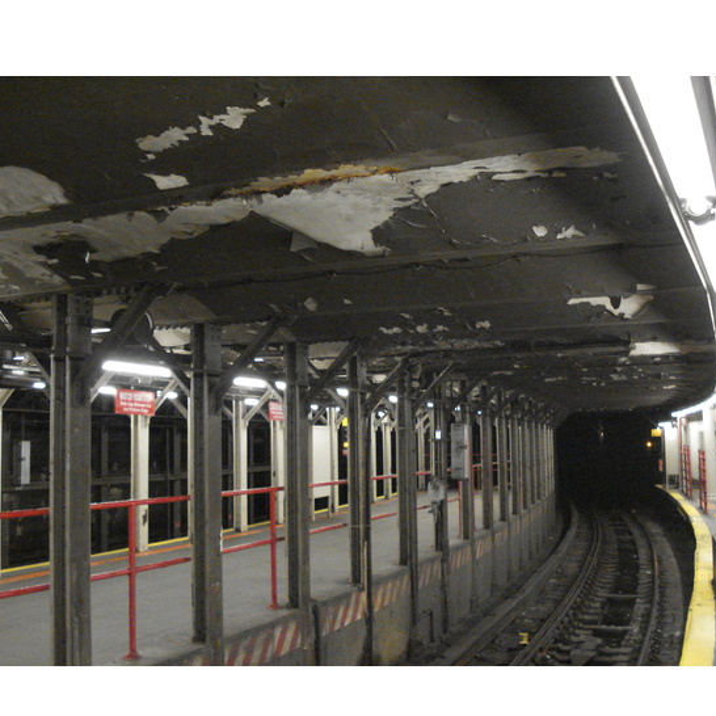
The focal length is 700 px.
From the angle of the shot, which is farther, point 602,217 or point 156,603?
point 156,603

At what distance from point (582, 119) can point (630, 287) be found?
2968 millimetres

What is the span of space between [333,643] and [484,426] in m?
8.29

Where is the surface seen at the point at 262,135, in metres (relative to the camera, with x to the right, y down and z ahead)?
(-0.37, -0.87, 2.76)

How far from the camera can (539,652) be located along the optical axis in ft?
31.8

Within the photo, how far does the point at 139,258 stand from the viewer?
453cm

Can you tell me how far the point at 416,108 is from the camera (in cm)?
257

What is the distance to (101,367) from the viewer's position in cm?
477

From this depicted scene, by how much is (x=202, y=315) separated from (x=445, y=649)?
237 inches

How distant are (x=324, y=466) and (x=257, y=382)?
14.3 ft

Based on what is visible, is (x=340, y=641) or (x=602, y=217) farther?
(x=340, y=641)

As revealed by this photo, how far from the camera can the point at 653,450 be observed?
114 feet

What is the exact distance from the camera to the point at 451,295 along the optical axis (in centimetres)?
570

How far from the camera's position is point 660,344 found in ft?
29.9

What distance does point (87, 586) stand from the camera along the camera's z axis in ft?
15.2

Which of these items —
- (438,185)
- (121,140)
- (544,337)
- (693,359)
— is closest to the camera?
(121,140)

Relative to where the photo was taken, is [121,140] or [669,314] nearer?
[121,140]

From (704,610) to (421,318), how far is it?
4.90 metres

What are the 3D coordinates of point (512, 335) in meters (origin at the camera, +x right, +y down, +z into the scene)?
(1.80, -0.27, 8.18)

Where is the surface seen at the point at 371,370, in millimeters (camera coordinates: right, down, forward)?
(255, 233, 13001)

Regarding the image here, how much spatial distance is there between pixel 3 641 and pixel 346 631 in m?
3.39

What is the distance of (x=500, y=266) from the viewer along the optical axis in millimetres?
5231

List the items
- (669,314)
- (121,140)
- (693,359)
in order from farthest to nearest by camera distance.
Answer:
(693,359) → (669,314) → (121,140)
